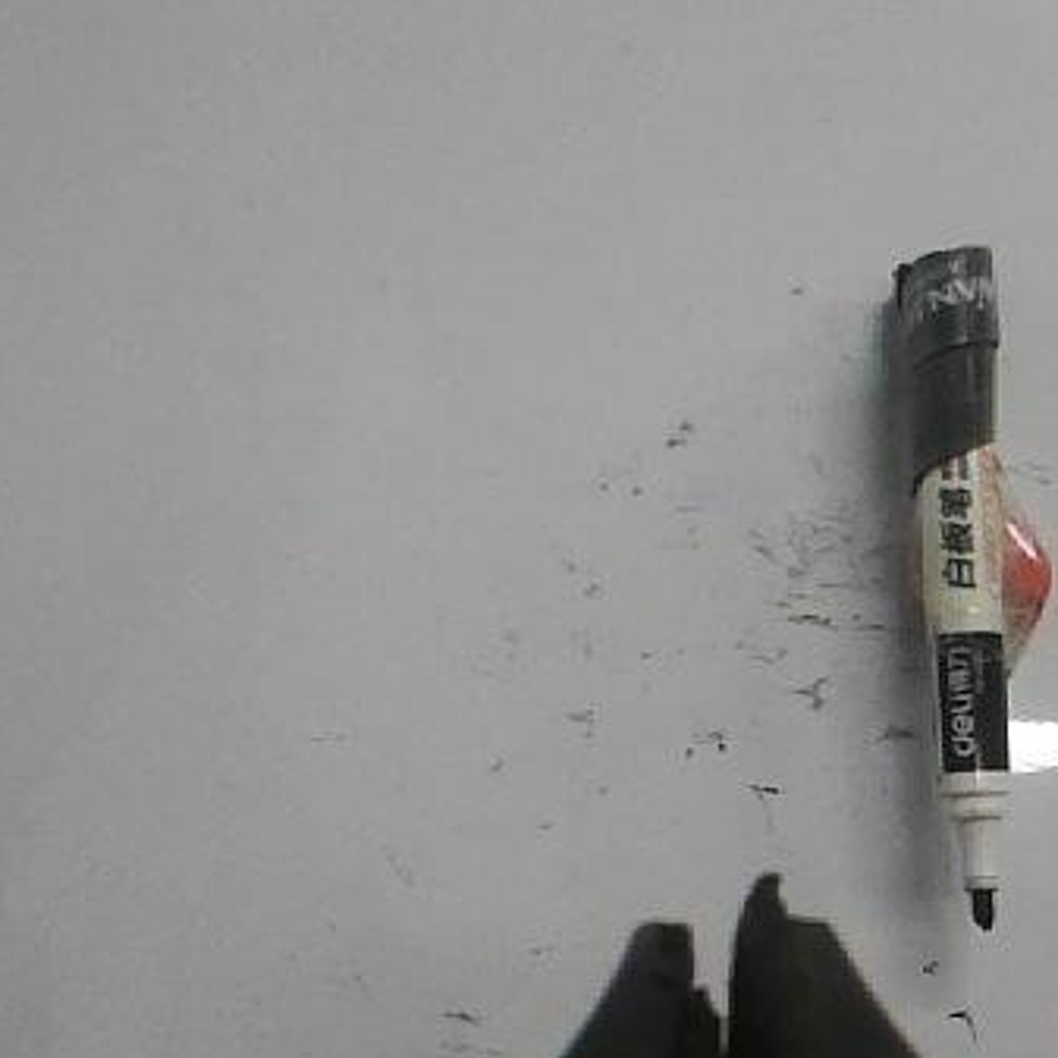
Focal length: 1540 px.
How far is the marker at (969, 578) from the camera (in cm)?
30.8
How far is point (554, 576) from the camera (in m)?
0.336
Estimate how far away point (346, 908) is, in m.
0.330
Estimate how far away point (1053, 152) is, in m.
0.337
